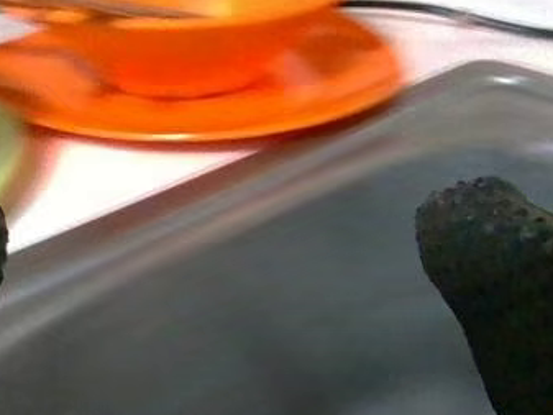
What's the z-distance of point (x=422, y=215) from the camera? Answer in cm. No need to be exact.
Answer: Looks like 11 centimetres.
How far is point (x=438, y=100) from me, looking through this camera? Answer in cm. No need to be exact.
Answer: Somewhere near 34 centimetres.
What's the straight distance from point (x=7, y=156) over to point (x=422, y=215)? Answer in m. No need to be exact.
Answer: I'd say 0.20 metres.
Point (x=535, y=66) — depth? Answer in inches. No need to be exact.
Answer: It's 15 inches away.
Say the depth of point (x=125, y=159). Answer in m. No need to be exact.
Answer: Close to 0.28 metres.
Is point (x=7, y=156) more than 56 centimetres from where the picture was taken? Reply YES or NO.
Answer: NO
